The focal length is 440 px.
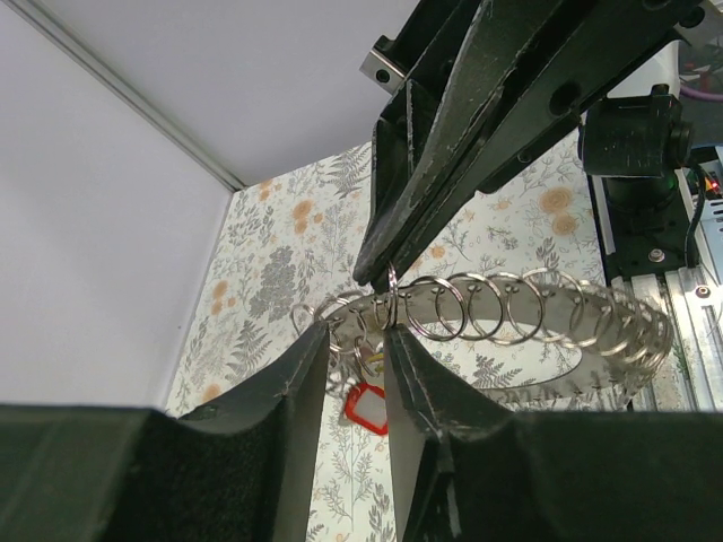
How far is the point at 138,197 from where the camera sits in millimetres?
826

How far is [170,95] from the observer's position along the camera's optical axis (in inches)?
33.05

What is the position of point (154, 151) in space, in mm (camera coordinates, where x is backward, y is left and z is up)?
(-872, 421, 250)

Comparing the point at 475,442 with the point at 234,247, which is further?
the point at 234,247

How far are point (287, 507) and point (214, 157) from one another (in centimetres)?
100.5

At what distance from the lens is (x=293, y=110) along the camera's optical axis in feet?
2.74

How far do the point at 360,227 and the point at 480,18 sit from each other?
598mm

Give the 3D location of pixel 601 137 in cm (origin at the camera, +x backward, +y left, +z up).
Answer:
(-39.7, -21.6, 12.8)

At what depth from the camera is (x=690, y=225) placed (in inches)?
16.08

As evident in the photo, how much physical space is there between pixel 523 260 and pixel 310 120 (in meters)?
0.52

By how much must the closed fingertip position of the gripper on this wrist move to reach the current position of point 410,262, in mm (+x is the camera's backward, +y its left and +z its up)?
(7, -19, 23)

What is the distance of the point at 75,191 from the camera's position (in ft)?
2.38

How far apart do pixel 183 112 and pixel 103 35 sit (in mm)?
176

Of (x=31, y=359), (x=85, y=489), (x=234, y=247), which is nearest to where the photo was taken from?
(x=85, y=489)

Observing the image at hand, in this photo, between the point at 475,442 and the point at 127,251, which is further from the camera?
the point at 127,251

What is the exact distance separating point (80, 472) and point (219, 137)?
3.225 feet

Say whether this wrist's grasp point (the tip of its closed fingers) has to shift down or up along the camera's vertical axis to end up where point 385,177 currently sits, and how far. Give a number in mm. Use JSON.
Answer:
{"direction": "up", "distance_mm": 56}

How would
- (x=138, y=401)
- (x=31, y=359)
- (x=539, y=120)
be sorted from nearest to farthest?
(x=539, y=120), (x=31, y=359), (x=138, y=401)

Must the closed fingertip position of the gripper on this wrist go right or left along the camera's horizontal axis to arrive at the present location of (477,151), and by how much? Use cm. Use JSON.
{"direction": "right", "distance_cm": 3.8}

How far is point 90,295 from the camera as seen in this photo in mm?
722

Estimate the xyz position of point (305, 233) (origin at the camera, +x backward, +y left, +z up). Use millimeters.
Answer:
(-789, 105, 78)

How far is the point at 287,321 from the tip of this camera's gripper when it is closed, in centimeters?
57.0

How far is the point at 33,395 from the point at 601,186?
2.691 feet

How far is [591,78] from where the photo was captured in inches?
4.94

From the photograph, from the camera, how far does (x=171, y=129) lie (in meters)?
0.90

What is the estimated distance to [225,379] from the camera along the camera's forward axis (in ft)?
2.34

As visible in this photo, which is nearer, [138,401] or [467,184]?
[467,184]
